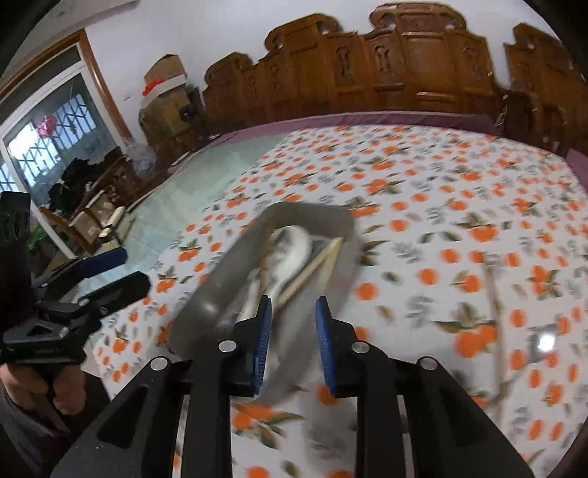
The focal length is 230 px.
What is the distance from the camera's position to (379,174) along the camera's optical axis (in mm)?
352

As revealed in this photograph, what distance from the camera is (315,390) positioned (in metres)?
0.165

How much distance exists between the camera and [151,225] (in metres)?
0.544

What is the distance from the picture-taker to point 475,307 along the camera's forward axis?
0.519 feet

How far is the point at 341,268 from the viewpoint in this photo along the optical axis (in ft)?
0.661

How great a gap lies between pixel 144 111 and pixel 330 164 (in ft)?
6.616

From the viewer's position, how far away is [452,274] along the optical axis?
19.2 centimetres

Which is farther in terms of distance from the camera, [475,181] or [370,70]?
[370,70]

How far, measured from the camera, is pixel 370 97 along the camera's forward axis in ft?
3.145

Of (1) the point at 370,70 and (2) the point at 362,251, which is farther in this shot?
(1) the point at 370,70

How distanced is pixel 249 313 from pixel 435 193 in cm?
29.9

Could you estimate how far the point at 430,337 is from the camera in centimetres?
16.1

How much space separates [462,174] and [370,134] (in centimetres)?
27.3

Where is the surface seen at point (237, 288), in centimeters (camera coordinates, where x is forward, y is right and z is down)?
(26.4, -6.6, 4.8)

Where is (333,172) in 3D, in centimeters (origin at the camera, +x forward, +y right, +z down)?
(39.9, 7.5, -14.0)

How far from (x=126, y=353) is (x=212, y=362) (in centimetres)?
31.4

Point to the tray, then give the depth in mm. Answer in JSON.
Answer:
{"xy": [221, 279], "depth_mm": 241}

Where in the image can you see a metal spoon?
[544, 342]

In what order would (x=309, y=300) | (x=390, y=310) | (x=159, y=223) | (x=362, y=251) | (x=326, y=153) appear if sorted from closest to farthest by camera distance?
(x=390, y=310)
(x=309, y=300)
(x=362, y=251)
(x=326, y=153)
(x=159, y=223)
